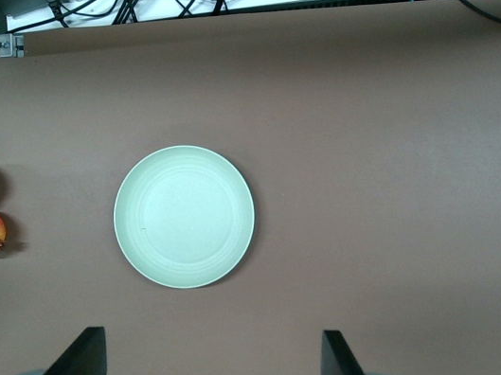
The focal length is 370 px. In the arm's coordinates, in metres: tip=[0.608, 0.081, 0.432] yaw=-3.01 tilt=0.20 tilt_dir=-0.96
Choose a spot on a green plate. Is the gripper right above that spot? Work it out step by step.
Green plate: pixel (185, 217)
Where the gripper would land: (257, 256)
Error right in the image ≈ -0.116 m
Error up in the image ≈ 0.065 m
Image right, in the arm's axes = (cos(yaw), sin(yaw)) = (cos(-3.01), sin(-3.01)) = (-0.991, -0.131)
Image up, in the arm's axes = (-sin(yaw), cos(yaw)) = (0.131, -0.991)
Move = error right * image right + error up * image up = -0.116 * (-0.991, -0.131) + 0.065 * (0.131, -0.991) = (0.123, -0.049) m
New position = tip + move = (0.608, 0.081) + (0.123, -0.049) = (0.731, 0.032) m
Length of the move = sqrt(0.123^2 + (-0.049)^2) = 0.132 m
Lined up (within 0.02 m)? 0.132 >= 0.02, so no
